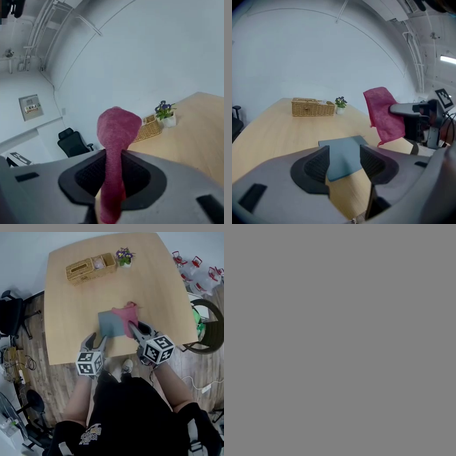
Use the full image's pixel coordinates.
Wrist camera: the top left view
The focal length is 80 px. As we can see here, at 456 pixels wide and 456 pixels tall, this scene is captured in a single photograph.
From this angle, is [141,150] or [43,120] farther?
[43,120]

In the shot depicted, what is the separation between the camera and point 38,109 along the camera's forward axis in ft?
5.178

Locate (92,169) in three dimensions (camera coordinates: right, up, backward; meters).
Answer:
(-0.019, -0.057, -0.070)

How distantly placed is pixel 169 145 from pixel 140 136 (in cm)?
19.9

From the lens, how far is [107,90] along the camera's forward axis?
115.6 centimetres

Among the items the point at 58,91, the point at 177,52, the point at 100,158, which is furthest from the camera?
the point at 58,91

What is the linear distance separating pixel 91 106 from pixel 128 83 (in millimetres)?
781

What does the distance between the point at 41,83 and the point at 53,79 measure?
1.407 feet

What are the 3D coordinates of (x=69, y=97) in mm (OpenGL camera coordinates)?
(-974, 330, -1709)

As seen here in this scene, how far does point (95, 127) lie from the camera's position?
1516mm

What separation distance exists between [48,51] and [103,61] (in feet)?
6.175

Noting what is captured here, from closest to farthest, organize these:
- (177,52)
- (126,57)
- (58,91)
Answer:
(177,52), (126,57), (58,91)

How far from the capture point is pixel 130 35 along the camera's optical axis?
0.759 metres

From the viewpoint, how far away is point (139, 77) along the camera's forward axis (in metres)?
0.883

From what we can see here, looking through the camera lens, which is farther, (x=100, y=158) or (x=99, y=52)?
(x=99, y=52)

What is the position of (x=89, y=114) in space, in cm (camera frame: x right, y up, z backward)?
(-43.4, -5.2, -151.5)

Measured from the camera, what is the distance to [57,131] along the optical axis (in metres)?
1.754

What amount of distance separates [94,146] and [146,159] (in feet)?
6.188

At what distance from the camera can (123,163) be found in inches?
3.58

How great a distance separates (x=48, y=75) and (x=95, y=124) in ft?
7.393

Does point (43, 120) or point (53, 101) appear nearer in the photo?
point (43, 120)

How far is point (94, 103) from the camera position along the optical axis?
1367 mm

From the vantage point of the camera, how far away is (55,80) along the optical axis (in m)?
1.872
